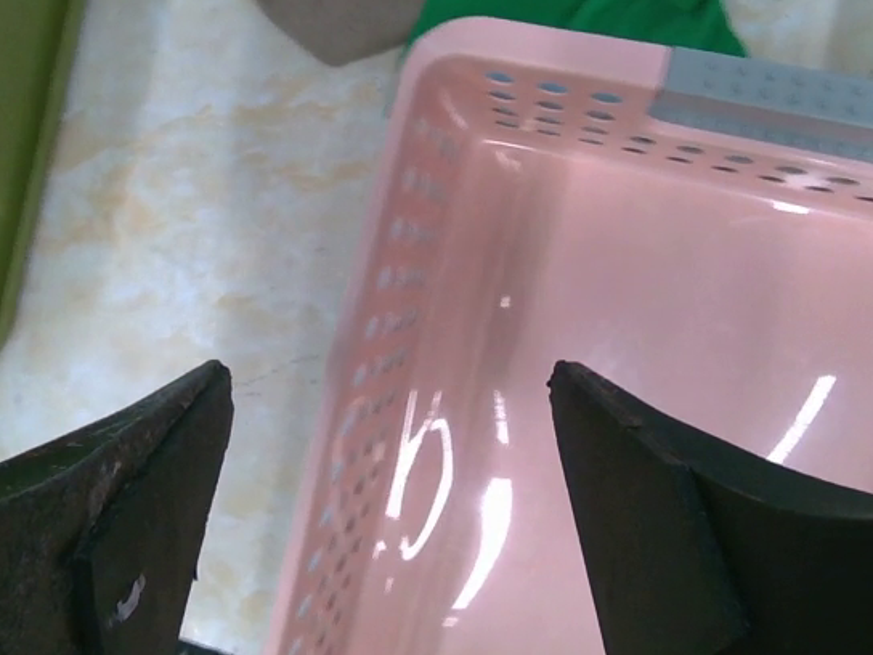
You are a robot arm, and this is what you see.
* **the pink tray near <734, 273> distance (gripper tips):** 0.149 meters
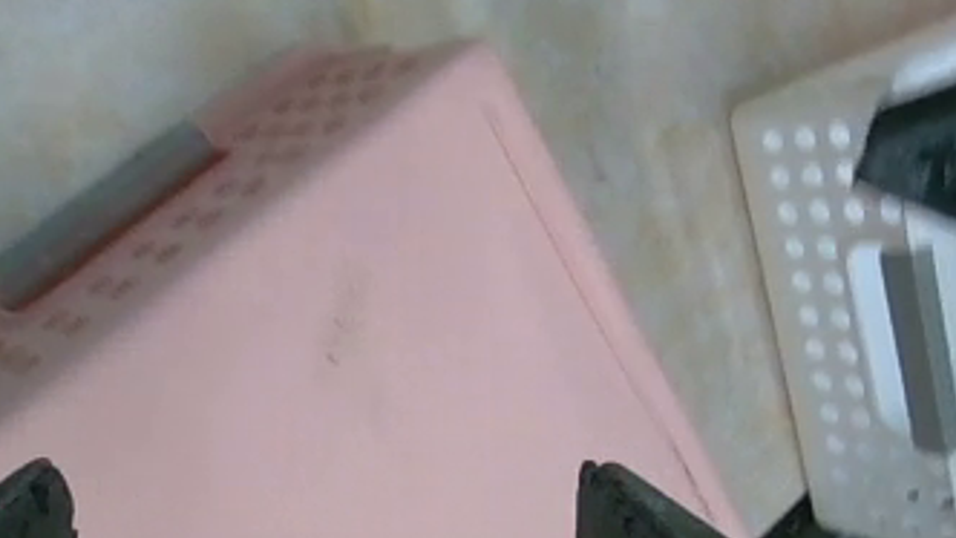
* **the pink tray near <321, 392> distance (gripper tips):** 0.129 meters
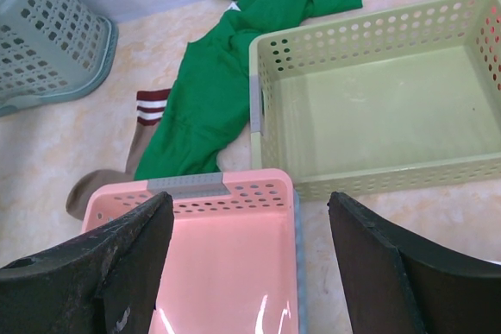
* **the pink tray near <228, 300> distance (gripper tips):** 0.243 meters
